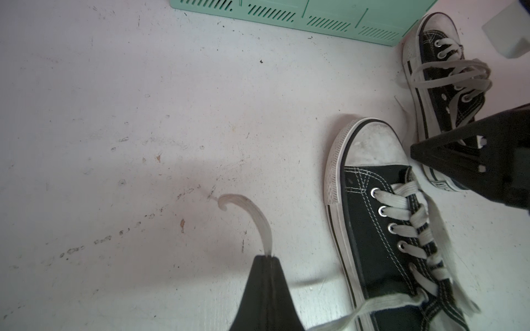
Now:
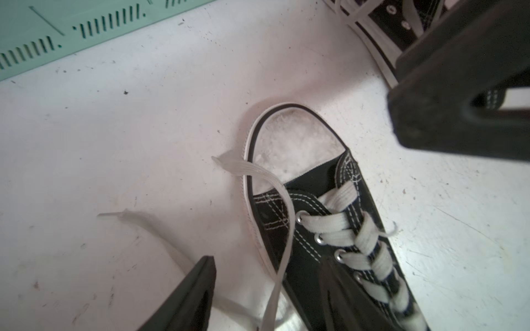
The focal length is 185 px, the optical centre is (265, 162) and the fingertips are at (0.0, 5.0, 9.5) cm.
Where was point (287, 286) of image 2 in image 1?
[351, 236]
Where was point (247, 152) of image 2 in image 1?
[348, 137]
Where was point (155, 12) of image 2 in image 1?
[299, 23]
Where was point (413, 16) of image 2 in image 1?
[454, 109]
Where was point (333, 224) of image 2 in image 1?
[399, 202]
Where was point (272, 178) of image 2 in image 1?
[365, 159]
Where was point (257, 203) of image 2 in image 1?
[346, 172]
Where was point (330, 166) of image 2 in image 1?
[402, 168]
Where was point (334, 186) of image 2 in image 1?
[402, 181]
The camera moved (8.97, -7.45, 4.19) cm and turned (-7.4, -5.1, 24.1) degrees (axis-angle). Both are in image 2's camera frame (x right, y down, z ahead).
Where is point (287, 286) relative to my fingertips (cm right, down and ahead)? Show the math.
Same point in image 1: (351, 236)
Lens distortion: small
With the camera's turn undone = (351, 236) rotated by (7.4, 5.1, -24.1) degrees = (387, 168)
Parallax in y = 168 - 286 = -118 px
Pixels from centre = 168 - 162 = 6 px
Depth = (focal length × move down - pixels from centre × move ahead) / parallax = (185 × (-7.45) - 6 × 4.19) / (-118) = (-1378.25 - 25.14) / (-118) = -1403.39 / (-118) = 11.9 cm
Right of the camera ≈ 1.4 cm
Down from the camera ≈ 7.5 cm
Offset = (right, down, depth) - fingertips = (1.4, 7.5, 11.9) - (0.0, 5.0, 9.5) = (1.4, 2.5, 2.4) cm
Between the fingers? no
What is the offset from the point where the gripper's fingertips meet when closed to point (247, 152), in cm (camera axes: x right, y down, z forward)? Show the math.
Same point in image 1: (348, 137)
Lens distortion: small
With the camera's turn undone = (348, 137) rotated by (7.4, 5.1, -24.1) degrees = (347, 73)
Parallax in x = 347 - 247 = 100 px
Pixels from centre = 347 - 265 = 82 px
Depth = (focal length × move right - pixels from centre × move ahead) / parallax = (185 × 8.97 - 82 × 4.19) / 100 = (1659.45 - 343.58) / 100 = 1315.87 / 100 = 13.2 cm
Right of the camera = (x - centre x) × depth / focal length = (247 - 265) × 13.2 / 185 = -1.3 cm
Down from the camera = (y - centre y) × depth / focal length = (152 - 162) × 13.2 / 185 = -0.7 cm
Offset = (right, down, depth) - fingertips = (-1.3, -0.7, 13.2) - (0.0, 5.0, 9.5) = (-1.3, -5.7, 3.7) cm
Between the fingers? no
